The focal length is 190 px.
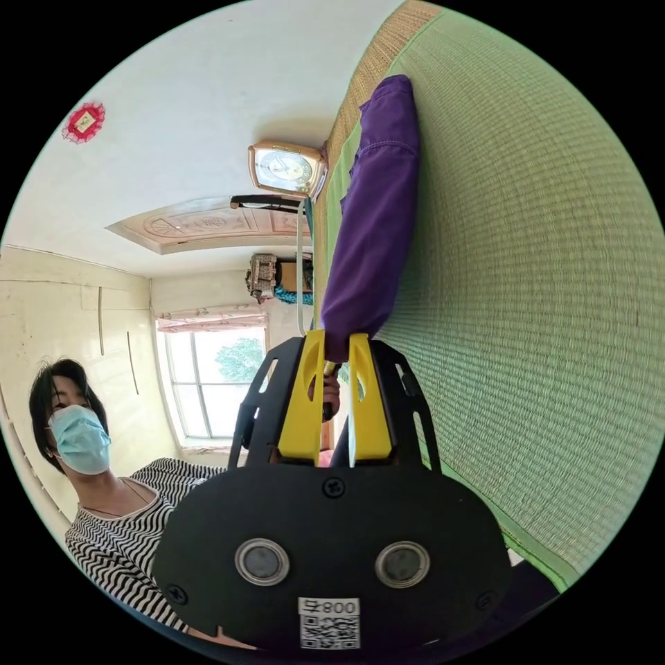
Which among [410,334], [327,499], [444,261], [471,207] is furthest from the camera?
[410,334]

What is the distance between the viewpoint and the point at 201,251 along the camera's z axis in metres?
1.571

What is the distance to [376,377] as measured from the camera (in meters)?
0.086

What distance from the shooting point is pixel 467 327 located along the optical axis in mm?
136

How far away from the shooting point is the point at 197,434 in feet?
8.990

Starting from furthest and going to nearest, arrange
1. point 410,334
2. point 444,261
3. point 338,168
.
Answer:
1. point 338,168
2. point 410,334
3. point 444,261

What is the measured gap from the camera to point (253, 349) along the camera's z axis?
2.743 meters

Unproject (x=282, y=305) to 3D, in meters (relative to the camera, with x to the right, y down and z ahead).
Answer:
(-0.740, -0.445, 2.658)

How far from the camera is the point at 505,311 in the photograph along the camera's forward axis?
0.334 feet

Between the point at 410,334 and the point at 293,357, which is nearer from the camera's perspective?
the point at 293,357

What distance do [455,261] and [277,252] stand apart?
205.7 centimetres

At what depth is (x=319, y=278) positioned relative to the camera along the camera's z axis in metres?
0.810

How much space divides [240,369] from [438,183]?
311.5 centimetres

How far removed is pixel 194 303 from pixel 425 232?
3.012 meters

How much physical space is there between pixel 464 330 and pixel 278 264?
2.181m

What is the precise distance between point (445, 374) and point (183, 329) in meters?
3.179

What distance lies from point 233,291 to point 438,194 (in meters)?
2.790

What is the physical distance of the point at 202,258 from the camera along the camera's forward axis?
1752 mm

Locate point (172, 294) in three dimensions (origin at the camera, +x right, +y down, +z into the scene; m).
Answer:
(-2.359, -0.603, 2.178)

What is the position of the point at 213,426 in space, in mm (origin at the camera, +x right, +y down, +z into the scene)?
(-2129, 1568, 2788)

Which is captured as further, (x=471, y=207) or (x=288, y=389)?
(x=471, y=207)

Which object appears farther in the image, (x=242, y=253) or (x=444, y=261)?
(x=242, y=253)

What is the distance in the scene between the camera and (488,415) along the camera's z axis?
0.111 metres
